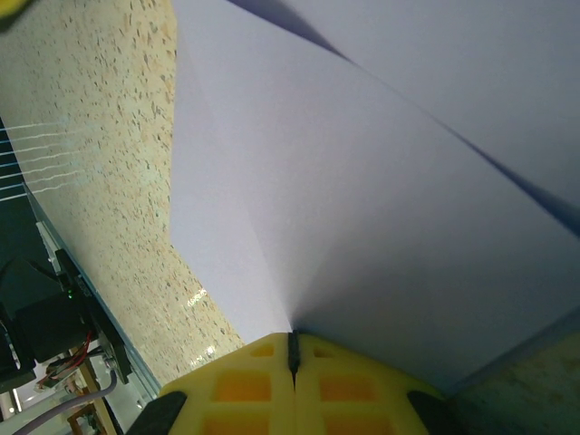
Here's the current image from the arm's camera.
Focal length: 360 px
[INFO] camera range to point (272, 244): 0.088 m
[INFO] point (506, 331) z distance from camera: 0.050 m
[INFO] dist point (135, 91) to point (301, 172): 0.081 m
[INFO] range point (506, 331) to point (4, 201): 0.731 m
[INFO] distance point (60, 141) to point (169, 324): 0.156 m
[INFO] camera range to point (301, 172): 0.071 m
